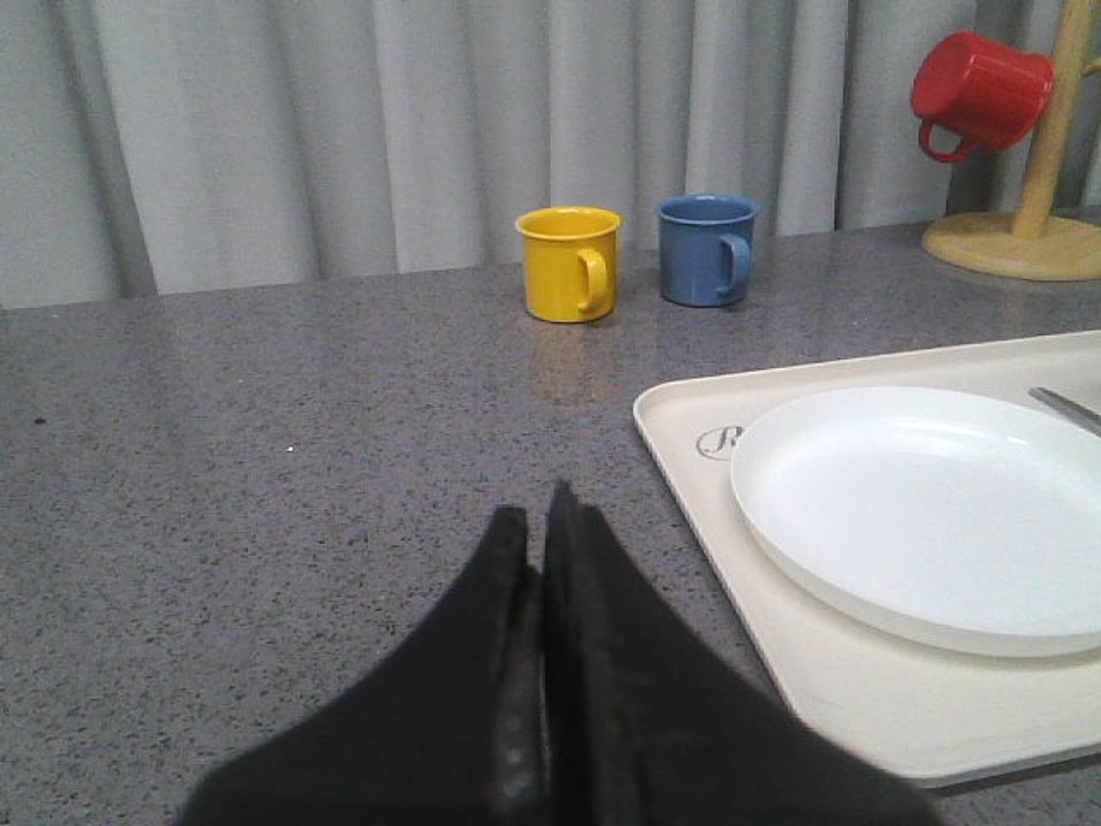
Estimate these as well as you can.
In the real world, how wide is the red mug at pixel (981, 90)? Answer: 94 millimeters.
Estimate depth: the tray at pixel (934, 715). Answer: 289 millimeters.
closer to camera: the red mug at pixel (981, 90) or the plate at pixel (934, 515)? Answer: The plate.
